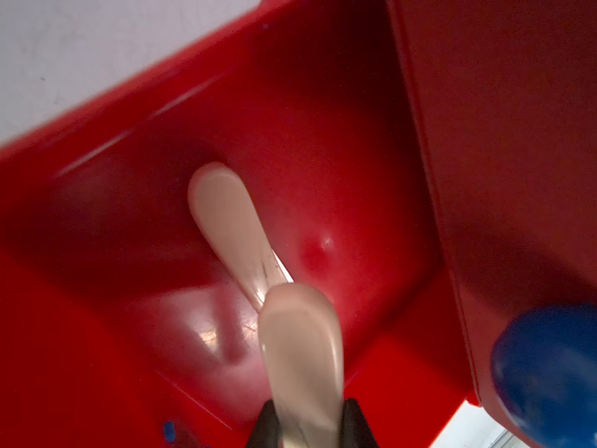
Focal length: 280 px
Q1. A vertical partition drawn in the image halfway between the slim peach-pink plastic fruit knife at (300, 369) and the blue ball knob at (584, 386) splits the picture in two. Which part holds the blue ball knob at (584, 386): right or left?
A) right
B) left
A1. A

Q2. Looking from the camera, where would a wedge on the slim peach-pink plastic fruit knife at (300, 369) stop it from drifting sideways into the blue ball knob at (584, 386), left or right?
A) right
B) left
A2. A

